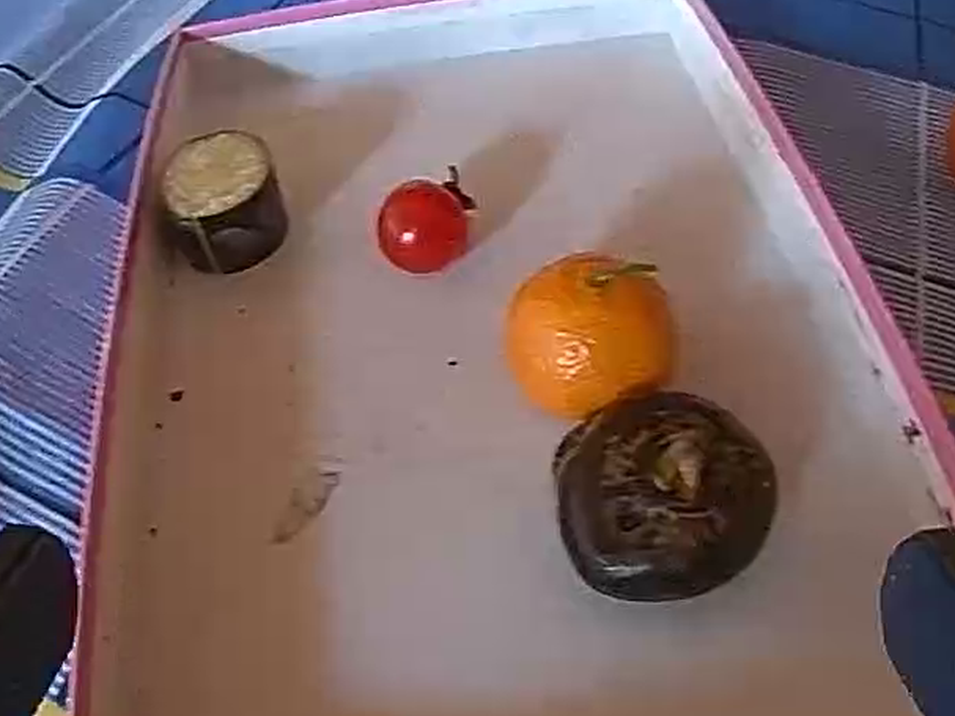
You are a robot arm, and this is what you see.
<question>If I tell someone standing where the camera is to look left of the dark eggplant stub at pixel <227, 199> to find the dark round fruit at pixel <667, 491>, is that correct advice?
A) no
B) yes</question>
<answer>A) no</answer>
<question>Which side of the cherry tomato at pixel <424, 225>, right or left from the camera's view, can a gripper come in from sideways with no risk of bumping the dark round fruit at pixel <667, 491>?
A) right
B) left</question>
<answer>B) left</answer>
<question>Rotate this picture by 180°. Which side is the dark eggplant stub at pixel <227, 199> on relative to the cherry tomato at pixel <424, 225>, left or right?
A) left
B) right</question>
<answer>B) right</answer>
